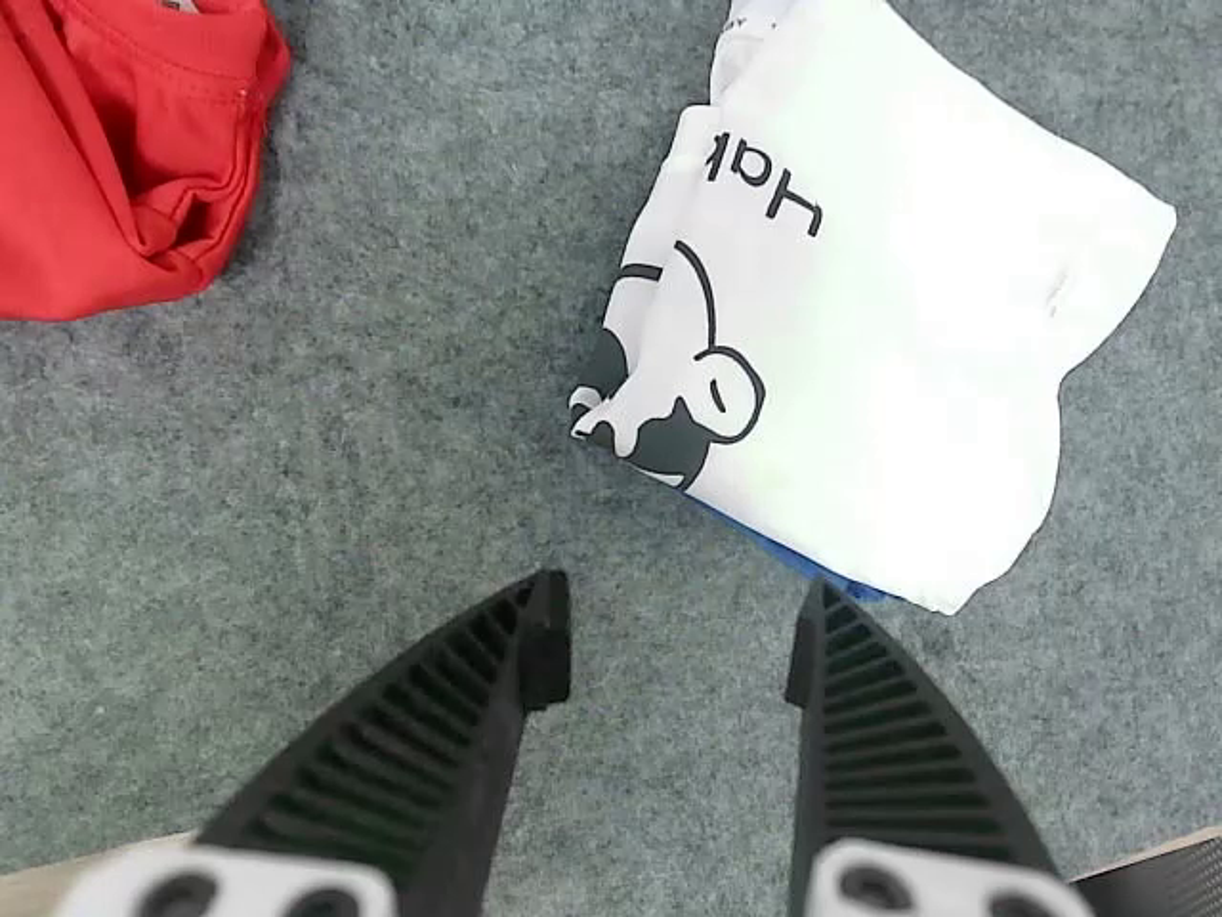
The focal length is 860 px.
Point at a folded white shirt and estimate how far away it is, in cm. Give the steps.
Location: (900, 342)
Edge pixels: (763, 538), (970, 77)
Apparent span = √((970 - 763)² + (538 - 77)²) = 505 px
Real span ≈ 15.5 cm
Distance from the camera = focal length × real span / apparent span = 860 × 15.5 / 505 = 26.4 cm
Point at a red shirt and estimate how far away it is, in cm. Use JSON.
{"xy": [115, 172], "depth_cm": 22.3}
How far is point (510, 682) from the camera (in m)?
0.110
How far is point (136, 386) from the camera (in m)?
0.255
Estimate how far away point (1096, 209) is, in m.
0.269
